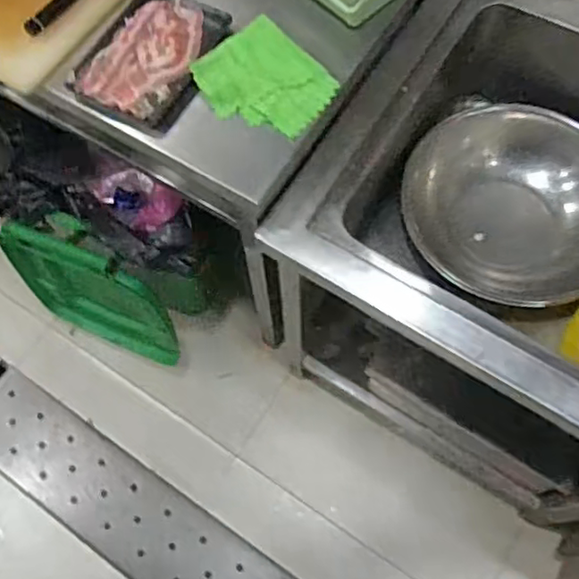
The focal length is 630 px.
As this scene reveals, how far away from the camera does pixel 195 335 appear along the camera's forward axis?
1.515 metres

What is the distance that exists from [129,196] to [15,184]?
0.215 meters

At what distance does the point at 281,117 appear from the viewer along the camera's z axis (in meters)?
0.839

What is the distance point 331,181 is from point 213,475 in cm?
90.4

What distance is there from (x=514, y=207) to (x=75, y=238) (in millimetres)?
783

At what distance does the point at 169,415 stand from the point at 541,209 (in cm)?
93.0

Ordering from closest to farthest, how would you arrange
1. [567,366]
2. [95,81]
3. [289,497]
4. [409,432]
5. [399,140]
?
[567,366] → [95,81] → [399,140] → [409,432] → [289,497]

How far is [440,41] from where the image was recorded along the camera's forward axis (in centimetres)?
102.1

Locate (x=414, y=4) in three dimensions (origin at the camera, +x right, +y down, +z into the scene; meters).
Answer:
(0.207, -0.474, 1.033)

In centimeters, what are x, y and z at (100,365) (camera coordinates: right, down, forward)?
(-45.8, 18.1, 152.8)

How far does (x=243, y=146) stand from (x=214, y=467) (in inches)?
35.72

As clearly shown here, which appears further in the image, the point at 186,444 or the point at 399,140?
the point at 186,444

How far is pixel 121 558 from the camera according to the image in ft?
4.586

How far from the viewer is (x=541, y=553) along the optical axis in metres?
1.342

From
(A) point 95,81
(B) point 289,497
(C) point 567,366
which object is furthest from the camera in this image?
(B) point 289,497

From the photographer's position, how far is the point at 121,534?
4.656ft

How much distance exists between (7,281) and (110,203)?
0.569m

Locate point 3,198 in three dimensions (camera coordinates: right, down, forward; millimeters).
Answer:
(-545, -172, 1168)

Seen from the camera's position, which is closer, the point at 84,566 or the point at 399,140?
the point at 399,140

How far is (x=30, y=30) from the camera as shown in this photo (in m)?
0.898

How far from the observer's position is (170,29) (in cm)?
90.8

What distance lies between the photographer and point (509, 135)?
1.067 metres
